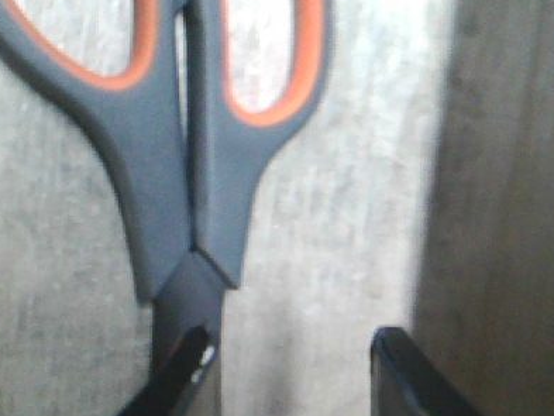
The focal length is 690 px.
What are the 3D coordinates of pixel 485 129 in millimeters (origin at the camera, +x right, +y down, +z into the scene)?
(60, -23, 195)

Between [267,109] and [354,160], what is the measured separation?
28mm

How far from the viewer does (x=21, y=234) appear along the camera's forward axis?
0.479ft

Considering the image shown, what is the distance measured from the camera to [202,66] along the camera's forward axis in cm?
15.3

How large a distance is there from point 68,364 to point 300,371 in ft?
0.192

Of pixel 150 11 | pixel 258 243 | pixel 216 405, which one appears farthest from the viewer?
pixel 258 243

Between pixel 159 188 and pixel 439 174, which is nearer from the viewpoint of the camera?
pixel 159 188

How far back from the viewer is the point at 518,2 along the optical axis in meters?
0.194

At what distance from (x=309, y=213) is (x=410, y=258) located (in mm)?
36

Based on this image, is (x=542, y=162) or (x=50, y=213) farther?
(x=542, y=162)

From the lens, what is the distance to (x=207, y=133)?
15.5 centimetres

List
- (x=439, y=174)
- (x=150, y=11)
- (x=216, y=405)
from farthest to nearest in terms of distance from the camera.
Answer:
(x=439, y=174) > (x=150, y=11) > (x=216, y=405)

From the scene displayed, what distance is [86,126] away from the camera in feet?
0.476

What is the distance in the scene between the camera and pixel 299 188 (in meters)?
0.172

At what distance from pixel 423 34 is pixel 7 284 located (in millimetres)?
118

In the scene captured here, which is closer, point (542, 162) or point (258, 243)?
point (258, 243)

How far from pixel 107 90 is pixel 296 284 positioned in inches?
2.65

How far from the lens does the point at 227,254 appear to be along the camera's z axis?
0.532 ft

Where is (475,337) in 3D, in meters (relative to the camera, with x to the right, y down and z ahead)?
(0.060, 0.039, 0.205)

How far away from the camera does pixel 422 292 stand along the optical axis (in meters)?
0.194

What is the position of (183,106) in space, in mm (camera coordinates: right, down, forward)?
(-21, -23, 157)

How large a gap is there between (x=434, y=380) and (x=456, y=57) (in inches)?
4.56

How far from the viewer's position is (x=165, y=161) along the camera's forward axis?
5.97 inches
